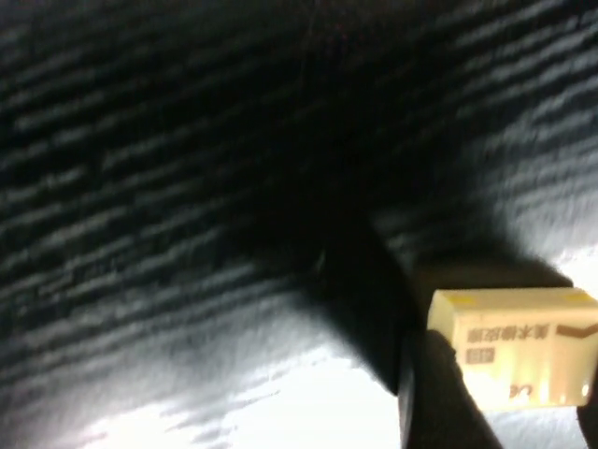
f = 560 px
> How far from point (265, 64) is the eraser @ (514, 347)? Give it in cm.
Just about 7.0 cm.
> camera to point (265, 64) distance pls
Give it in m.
Roughly 0.105 m from the viewpoint.
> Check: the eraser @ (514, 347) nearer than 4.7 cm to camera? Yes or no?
No.
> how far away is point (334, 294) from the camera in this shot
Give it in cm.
Maybe 12.0 cm.
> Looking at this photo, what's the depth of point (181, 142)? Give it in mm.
108 mm or so.
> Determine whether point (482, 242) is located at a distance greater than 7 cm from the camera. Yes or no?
Yes.
